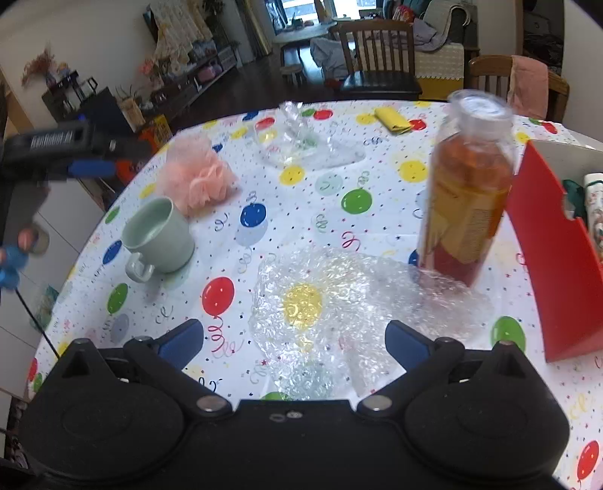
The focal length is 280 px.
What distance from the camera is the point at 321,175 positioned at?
1.289 ft

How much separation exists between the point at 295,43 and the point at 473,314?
10.776ft

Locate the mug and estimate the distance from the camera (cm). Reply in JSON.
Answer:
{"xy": [158, 236], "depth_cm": 29.7}

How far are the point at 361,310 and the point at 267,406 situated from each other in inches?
8.35

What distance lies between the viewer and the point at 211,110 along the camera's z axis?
266.0cm

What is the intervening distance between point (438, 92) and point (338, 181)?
165.0 cm

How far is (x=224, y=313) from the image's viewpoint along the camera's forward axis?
0.978 feet

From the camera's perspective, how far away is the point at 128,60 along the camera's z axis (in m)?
1.99

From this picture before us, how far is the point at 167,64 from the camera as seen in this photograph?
2.42 m

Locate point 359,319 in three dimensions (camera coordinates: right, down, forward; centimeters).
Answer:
(6.0, 5.9, 25.6)

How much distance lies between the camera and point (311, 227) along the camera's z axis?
339mm

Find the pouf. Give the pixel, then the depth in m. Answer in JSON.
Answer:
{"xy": [198, 175], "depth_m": 0.369}

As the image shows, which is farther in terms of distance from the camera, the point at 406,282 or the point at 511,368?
the point at 406,282

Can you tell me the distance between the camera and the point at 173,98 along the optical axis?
2432mm

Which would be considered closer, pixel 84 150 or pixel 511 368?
pixel 511 368

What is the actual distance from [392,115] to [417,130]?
0.165 feet

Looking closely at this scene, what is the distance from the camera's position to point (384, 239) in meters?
0.30

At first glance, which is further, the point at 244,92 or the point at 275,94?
the point at 244,92

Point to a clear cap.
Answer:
(482, 112)

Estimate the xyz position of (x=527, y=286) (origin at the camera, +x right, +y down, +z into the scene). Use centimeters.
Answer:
(24.4, 3.1, 22.1)
